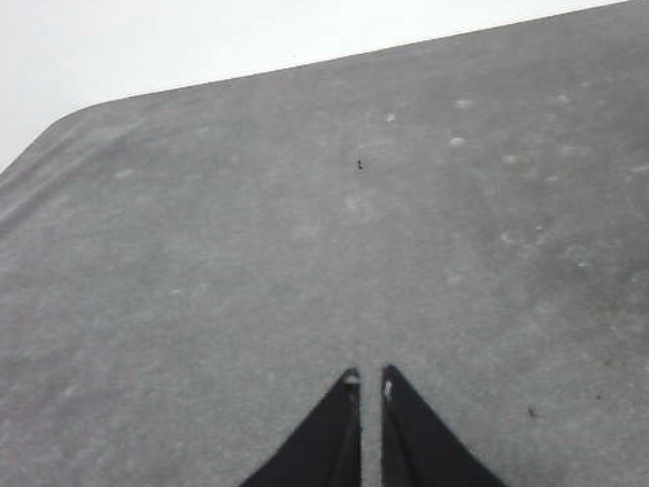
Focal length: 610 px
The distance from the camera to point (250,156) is 529 mm.
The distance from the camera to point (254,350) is 321 mm.
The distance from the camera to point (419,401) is 105 mm.
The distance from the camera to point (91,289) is 407 mm.
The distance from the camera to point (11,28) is 700 mm.
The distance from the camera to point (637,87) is 473 mm.
